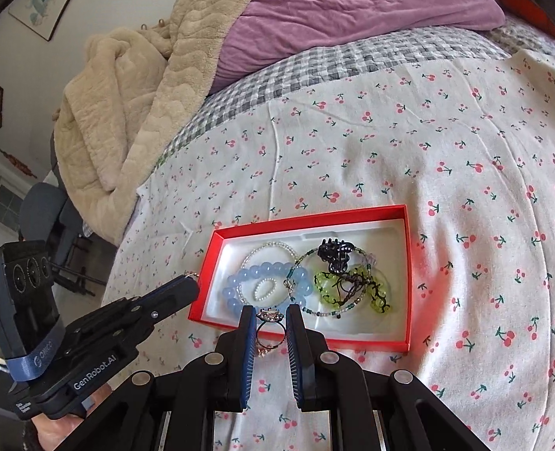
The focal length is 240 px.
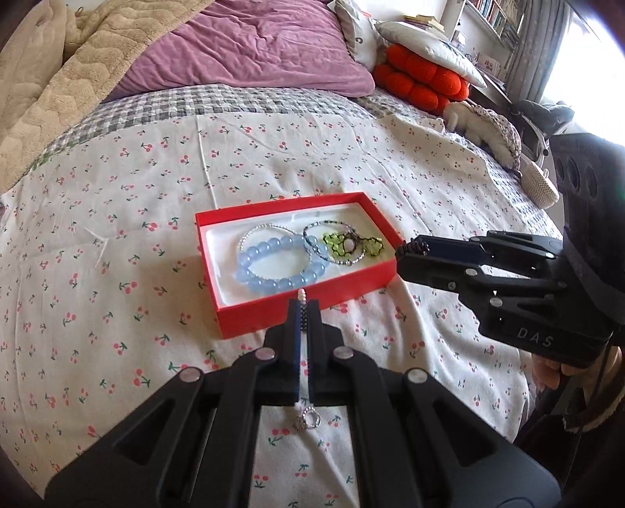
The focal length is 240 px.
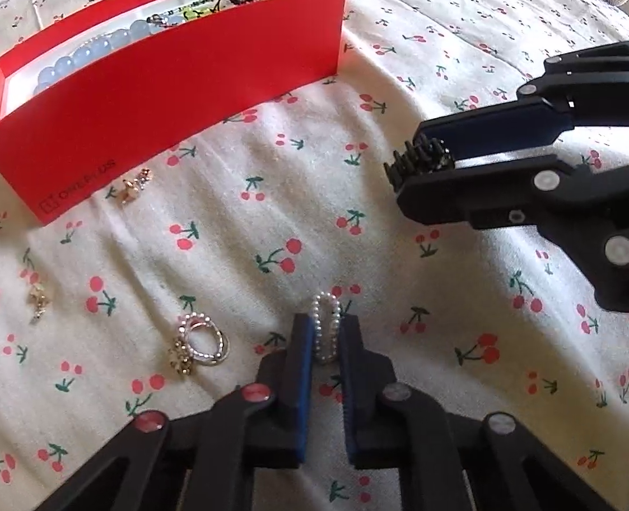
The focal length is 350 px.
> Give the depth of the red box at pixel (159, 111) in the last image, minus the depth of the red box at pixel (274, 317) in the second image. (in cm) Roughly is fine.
-6 centimetres
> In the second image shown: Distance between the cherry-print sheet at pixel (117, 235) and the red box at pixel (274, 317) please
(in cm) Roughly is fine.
19 centimetres
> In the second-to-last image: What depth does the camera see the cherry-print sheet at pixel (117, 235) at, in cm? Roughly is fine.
20 centimetres
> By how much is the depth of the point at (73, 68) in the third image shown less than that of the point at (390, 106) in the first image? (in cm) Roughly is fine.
14 centimetres
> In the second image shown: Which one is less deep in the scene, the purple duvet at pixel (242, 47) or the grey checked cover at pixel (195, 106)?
the grey checked cover
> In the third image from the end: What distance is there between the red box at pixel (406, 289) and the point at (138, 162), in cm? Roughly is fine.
64 centimetres
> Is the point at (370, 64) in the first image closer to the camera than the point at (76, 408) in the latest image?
no
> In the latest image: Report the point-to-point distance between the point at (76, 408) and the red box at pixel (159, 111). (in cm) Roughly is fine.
12 centimetres
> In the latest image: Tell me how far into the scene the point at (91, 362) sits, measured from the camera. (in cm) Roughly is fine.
10 centimetres
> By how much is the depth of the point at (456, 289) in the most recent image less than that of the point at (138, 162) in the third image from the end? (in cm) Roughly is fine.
42 centimetres
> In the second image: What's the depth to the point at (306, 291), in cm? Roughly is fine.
17 centimetres
